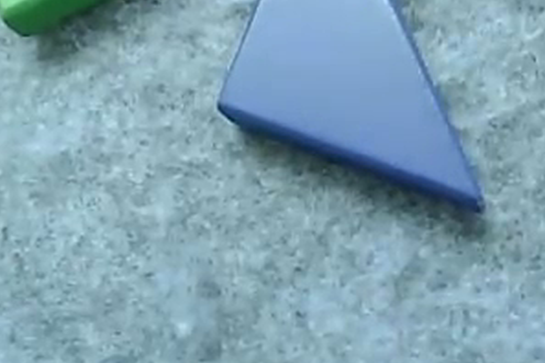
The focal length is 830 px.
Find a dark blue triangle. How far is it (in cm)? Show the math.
Location: (345, 54)
Edge pixels: (222, 115), (407, 31)
Size in pixels = sqrt((407 - 222)^2 + (115 - 31)^2) = 203 px
Real size ≈ 3.3 cm
Depth = focal length * real size / size in pixels = 830 * 3.3 / 203 = 13.5 cm
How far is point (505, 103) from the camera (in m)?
0.135
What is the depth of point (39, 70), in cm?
15.0
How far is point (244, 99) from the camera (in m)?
0.133
